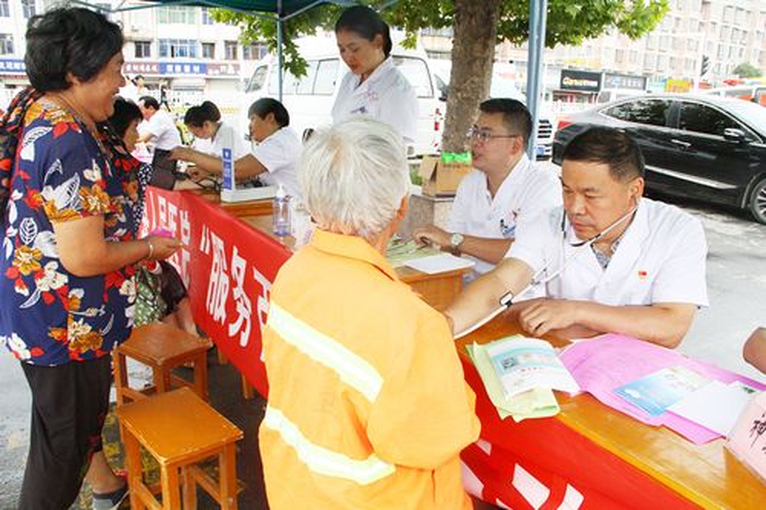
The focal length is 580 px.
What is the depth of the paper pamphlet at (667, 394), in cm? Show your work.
Edges: (613, 391), (709, 380)
Actual span ≈ 21.0 cm
Span in the image = √((709 − 613)² + (391 − 380)²) = 97 px
Distance = focal length × actual span ÷ span in the image = 580 × 21.0 ÷ 97 = 125.6 cm
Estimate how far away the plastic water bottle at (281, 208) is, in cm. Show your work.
Edges: (281, 185), (281, 238)
Actual span ≈ 23.4 cm
Span in the image = 238 − 185 = 53 px
Distance = focal length × actual span ÷ span in the image = 580 × 23.4 ÷ 53 = 256.1 cm
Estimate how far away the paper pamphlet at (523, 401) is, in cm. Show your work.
Edges: (466, 349), (559, 411)
Actual span ≈ 23.2 cm
Span in the image = √((559 − 466)² + (411 − 349)²) = 112 px
Distance = focal length × actual span ÷ span in the image = 580 × 23.2 ÷ 112 = 120.1 cm
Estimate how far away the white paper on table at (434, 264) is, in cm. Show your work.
Edges: (404, 263), (473, 264)
Actual span ≈ 24.3 cm
Span in the image = √((473 − 404)² + (264 − 263)²) = 69 px
Distance = focal length × actual span ÷ span in the image = 580 × 24.3 ÷ 69 = 204.3 cm
